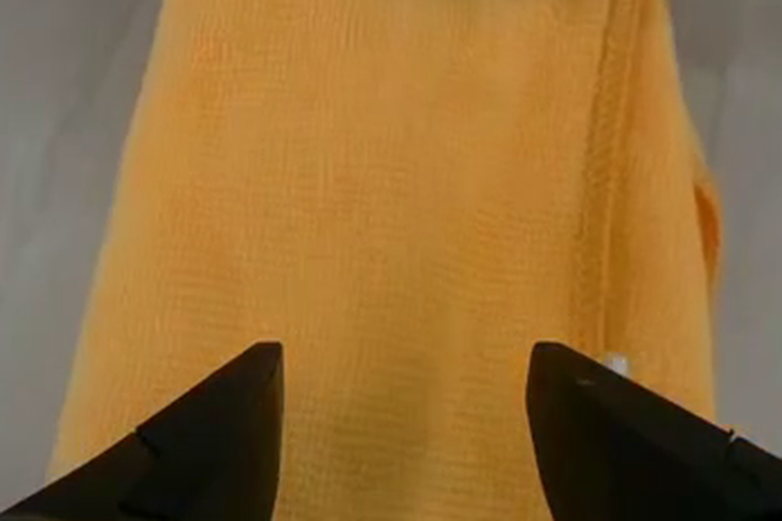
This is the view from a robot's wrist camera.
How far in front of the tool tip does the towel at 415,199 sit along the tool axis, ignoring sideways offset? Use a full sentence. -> The remaining forward travel before the fingers are even with the towel at 415,199 is 41 millimeters.
